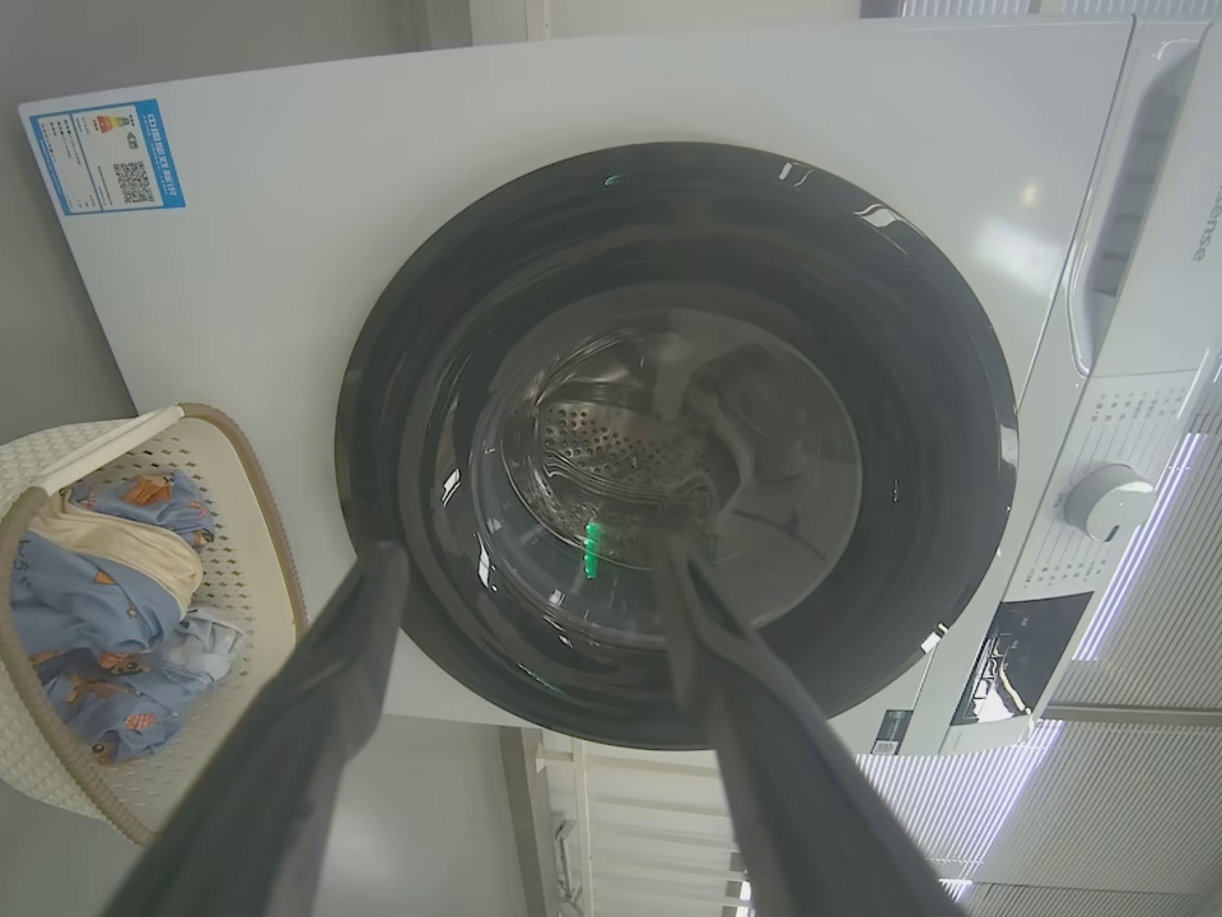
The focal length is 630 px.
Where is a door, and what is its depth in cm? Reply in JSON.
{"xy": [915, 383], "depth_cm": 39.4}
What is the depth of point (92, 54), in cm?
48.2
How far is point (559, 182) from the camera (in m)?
0.36
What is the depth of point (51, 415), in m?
0.47
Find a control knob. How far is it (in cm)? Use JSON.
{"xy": [1106, 501], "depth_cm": 43.1}
